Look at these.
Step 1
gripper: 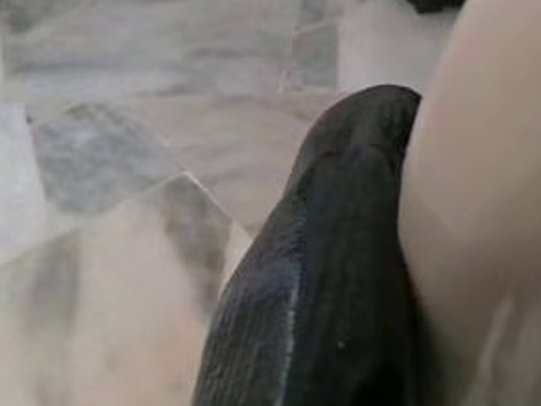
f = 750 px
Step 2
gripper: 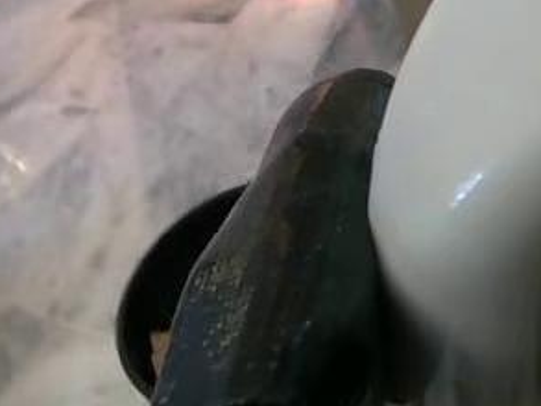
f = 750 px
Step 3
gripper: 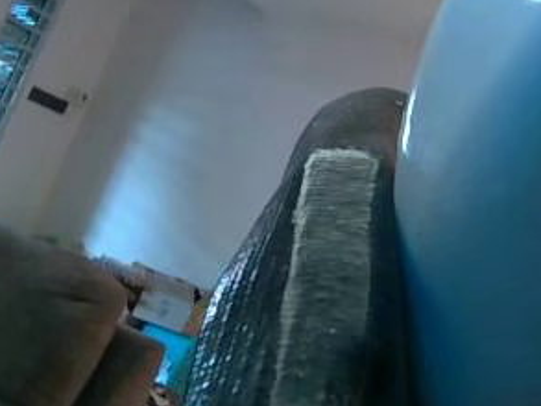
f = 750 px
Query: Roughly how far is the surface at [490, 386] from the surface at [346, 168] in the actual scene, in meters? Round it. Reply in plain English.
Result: Close to 0.02 meters.
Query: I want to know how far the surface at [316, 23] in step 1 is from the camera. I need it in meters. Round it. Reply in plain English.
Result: The depth is 1.22 meters.
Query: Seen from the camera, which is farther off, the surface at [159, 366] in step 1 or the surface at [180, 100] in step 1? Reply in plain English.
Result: Farther: the surface at [180, 100] in step 1
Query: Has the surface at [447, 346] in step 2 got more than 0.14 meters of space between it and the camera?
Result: no
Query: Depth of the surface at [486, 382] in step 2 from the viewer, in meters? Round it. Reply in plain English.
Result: It's 0.07 meters away.
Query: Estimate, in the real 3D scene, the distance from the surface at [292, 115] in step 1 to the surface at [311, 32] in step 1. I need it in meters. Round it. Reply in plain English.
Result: Around 0.20 meters.
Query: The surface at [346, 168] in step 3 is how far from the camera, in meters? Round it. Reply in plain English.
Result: Roughly 0.07 meters.
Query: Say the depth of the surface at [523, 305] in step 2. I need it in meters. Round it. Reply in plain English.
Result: Roughly 0.06 meters.
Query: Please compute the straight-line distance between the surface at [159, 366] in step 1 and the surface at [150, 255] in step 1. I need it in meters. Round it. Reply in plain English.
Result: I get 0.14 meters.
